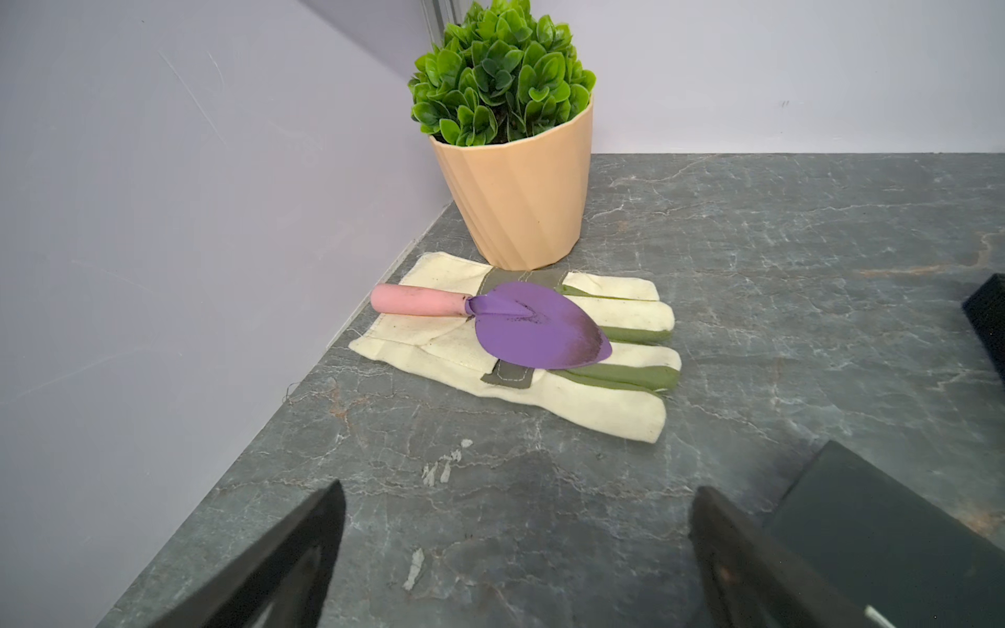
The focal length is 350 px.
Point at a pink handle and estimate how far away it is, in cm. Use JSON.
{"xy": [392, 299], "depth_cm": 31.1}
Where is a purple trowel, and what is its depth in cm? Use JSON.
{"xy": [535, 330], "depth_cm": 25.6}
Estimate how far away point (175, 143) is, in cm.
24.8
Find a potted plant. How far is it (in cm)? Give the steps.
Pixel: (500, 88)
Endpoints: (441, 169), (590, 94)
Apparent size = √((590 - 441)² + (169 - 94)²) = 167 px
Real size ≈ 12.7 cm
Distance = focal length · real size / apparent size = 350 · 12.7 / 167 = 26.6 cm
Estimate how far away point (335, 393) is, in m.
0.285
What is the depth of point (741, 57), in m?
0.387
